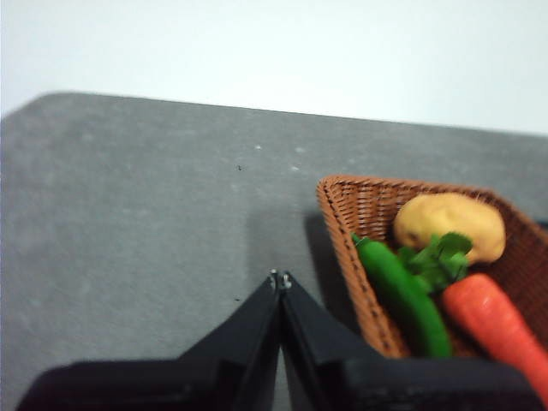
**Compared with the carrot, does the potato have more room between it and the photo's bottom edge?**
Yes

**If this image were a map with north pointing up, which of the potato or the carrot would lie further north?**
The potato

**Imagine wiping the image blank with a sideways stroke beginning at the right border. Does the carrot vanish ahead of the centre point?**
Yes

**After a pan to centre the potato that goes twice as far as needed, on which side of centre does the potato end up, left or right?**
Left

